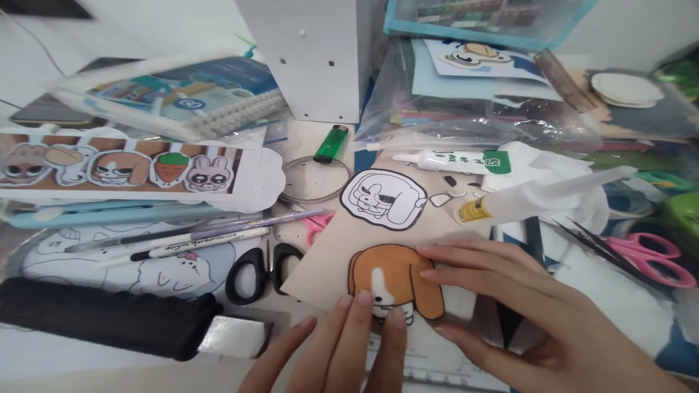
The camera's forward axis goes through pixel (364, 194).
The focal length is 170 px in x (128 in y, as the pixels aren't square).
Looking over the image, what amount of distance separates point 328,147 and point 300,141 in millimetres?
53

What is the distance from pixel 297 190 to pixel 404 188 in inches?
4.61

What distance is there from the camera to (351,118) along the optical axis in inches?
9.39

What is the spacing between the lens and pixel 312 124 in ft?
0.80

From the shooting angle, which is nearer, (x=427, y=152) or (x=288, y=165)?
(x=427, y=152)

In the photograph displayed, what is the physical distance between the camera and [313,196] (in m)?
0.19

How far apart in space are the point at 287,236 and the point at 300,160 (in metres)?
0.12

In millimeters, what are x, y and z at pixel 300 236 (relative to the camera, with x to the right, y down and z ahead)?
(-63, 55, 169)

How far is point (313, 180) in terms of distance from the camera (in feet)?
0.67

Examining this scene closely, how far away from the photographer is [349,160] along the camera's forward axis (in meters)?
0.22

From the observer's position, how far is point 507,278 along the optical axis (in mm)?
101

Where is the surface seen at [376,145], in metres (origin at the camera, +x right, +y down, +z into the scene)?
(0.011, -0.058, 0.156)

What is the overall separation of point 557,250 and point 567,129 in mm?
166

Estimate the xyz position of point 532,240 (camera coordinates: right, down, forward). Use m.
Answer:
(0.164, 0.060, 0.170)

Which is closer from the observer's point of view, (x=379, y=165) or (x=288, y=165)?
(x=379, y=165)

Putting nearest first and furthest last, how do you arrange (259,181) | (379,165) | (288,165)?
1. (259,181)
2. (379,165)
3. (288,165)

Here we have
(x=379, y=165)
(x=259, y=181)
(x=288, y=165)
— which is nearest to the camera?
(x=259, y=181)

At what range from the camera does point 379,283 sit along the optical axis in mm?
126

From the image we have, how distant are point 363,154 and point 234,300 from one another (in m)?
0.22

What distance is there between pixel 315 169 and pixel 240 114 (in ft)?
0.36

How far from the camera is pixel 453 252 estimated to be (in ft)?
0.41

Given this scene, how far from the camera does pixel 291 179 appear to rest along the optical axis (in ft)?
0.66
